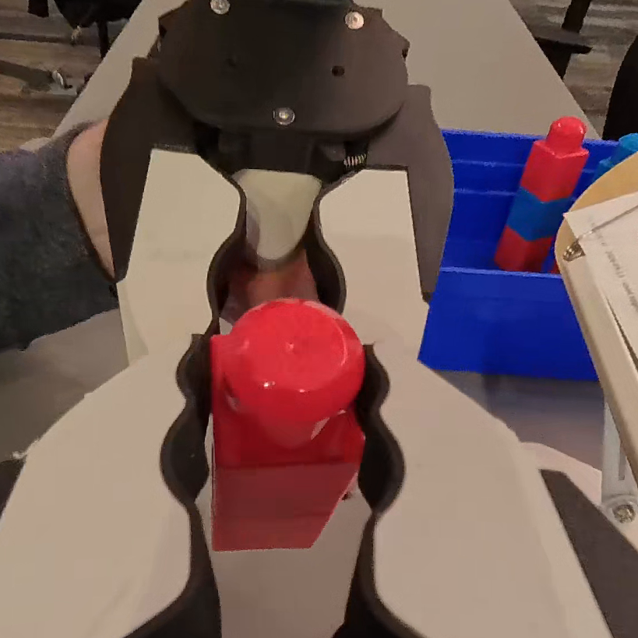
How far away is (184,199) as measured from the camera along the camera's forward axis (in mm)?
174

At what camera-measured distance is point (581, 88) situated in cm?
311.8

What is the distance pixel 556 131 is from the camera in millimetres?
527

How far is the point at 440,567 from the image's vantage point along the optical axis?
7.4 cm

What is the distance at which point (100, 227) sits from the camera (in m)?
0.285

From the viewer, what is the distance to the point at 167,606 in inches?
2.59

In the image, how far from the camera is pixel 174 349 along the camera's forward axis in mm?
117

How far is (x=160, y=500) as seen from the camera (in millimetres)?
82
